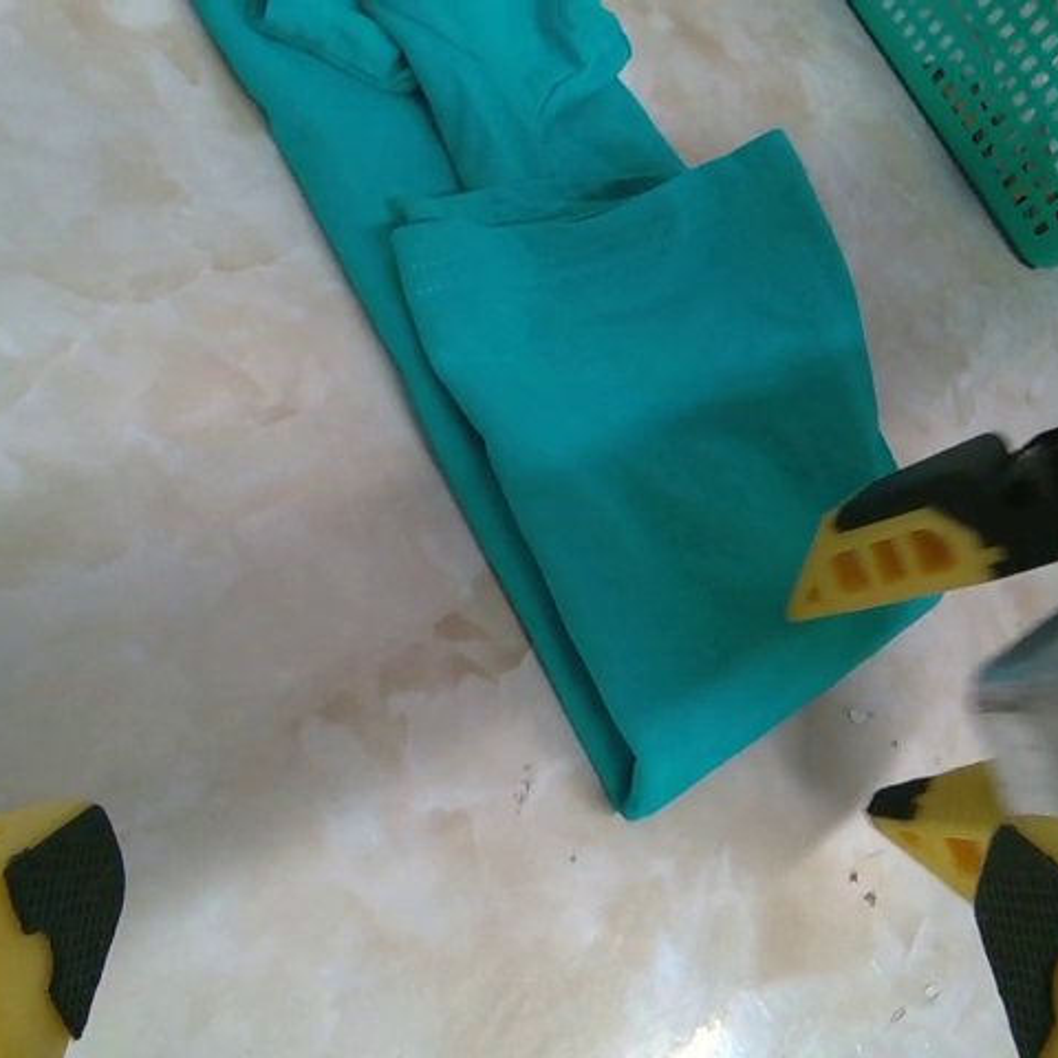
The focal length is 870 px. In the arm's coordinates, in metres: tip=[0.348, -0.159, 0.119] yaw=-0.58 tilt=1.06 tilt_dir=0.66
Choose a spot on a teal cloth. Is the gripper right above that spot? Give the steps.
Teal cloth: at (616, 325)
Going straight down, the gripper lands at: (285, 927)
Gap right in the image ≈ 0.070 m
Gap up in the image ≈ 0.173 m
Image right, in the arm's axes = (cos(yaw), sin(yaw)) = (cos(-0.58), sin(-0.58)) = (0.836, -0.548)
Image up, in the arm's axes = (-sin(yaw), cos(yaw)) = (0.548, 0.836)
Move = gap right × image right + gap up × image up = 0.070 × (0.836, -0.548) + 0.173 × (0.548, 0.836) = (0.153, 0.106) m
Goal = tip + move = (0.348, -0.159) + (0.153, 0.106) = (0.501, -0.053) m
Distance to move = √(0.153² + 0.106²) = 0.186 m
Lined up (within 0.02 m)? 0.186 ≥ 0.02, so no
